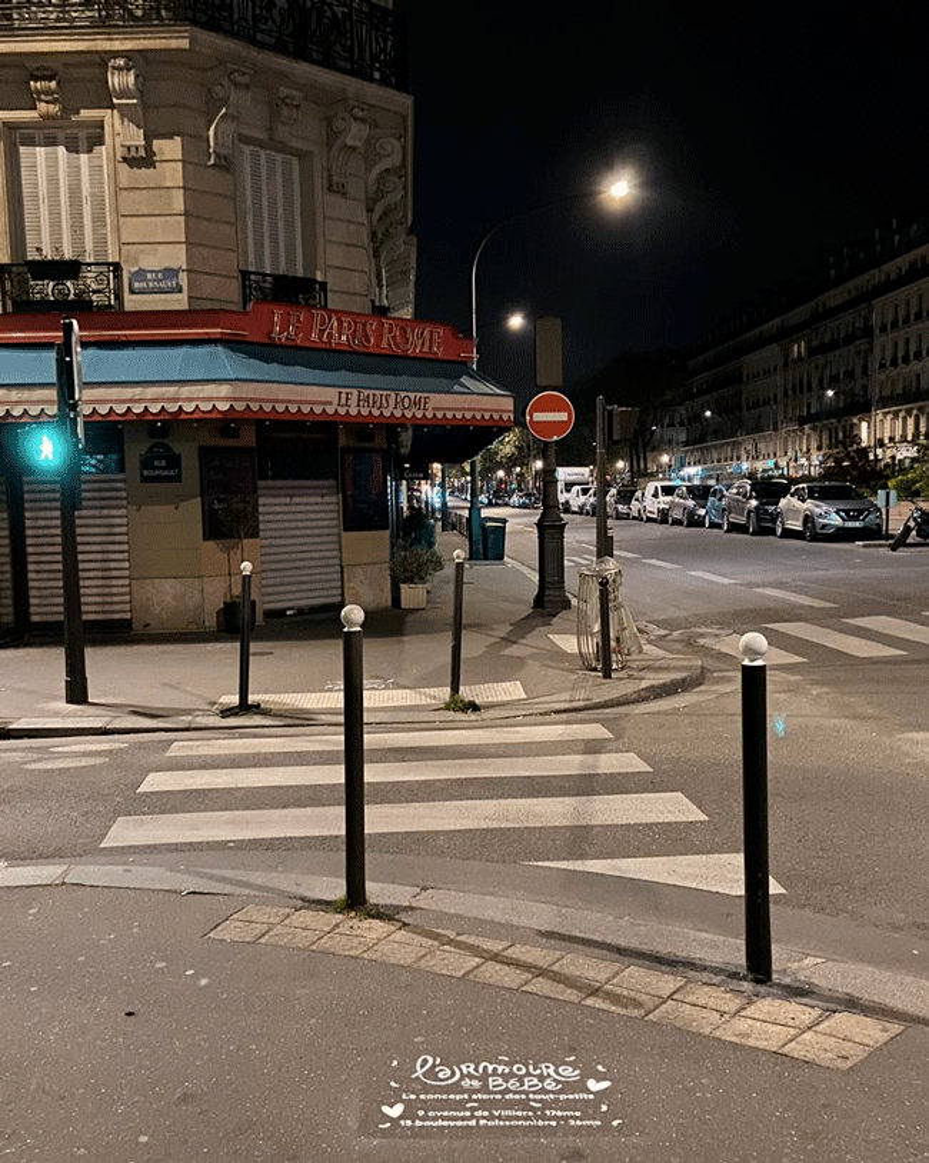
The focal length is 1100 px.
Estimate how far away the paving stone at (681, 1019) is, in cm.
365.8
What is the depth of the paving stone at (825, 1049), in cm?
342.8
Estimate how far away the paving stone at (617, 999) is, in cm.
378.7
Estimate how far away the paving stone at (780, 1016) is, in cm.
368.4
